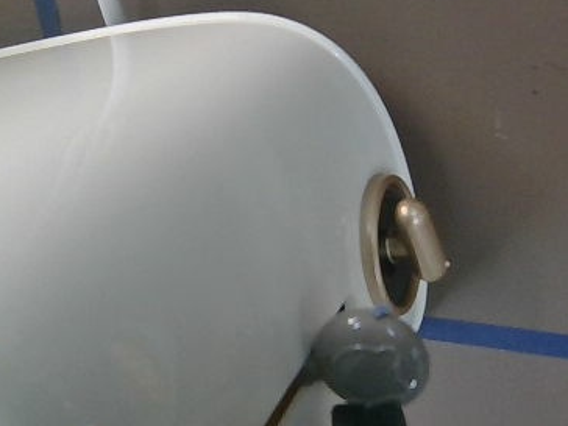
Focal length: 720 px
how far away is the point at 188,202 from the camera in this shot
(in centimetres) about 14.5 cm
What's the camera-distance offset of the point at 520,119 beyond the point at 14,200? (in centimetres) about 8.2 cm
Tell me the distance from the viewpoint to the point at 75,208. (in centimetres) about 13.2 cm
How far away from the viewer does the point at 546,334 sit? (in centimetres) about 24.1 cm
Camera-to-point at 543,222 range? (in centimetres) about 22.3 cm
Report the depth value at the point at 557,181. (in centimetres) about 21.5 cm
